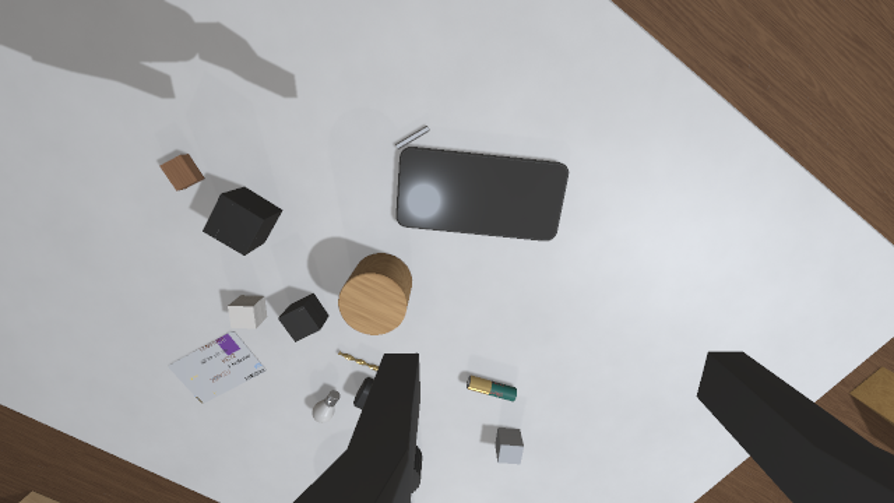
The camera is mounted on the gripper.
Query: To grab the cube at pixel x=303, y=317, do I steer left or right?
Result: left
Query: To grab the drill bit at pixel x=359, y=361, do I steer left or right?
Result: left
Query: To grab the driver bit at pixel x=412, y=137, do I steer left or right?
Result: left
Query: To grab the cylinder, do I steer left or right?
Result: left
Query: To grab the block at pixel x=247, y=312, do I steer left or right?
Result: left
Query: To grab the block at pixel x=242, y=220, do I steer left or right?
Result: left
